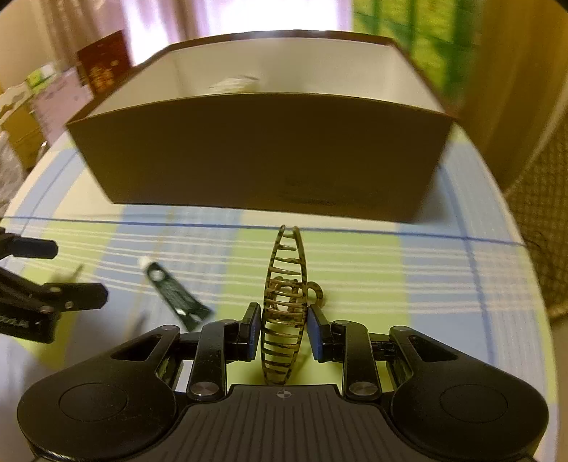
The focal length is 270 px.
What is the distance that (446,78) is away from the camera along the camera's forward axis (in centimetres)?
32.6

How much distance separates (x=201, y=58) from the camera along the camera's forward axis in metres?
0.353

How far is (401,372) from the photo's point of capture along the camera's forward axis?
0.068 m

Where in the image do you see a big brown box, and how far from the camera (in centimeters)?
(262, 154), 20.4 centimeters

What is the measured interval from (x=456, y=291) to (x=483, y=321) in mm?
39

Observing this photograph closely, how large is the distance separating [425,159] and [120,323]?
0.925ft

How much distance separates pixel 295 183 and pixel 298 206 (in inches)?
1.12

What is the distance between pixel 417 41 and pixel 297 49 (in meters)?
0.208

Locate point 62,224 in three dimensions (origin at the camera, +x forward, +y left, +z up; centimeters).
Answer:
(27.3, 29.5, 1.4)

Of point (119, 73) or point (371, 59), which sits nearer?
point (371, 59)

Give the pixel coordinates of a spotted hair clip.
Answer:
(284,306)

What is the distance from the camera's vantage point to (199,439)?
0.126 feet

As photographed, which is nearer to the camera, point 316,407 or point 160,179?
point 316,407

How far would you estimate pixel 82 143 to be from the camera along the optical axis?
8.10 inches

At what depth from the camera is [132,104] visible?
0.286 metres

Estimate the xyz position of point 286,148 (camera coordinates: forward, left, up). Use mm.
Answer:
(196, -2, 62)

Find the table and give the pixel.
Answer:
(356,262)

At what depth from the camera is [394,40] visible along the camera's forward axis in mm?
287

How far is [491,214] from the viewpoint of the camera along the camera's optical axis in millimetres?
246

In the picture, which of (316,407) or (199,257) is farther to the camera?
(199,257)
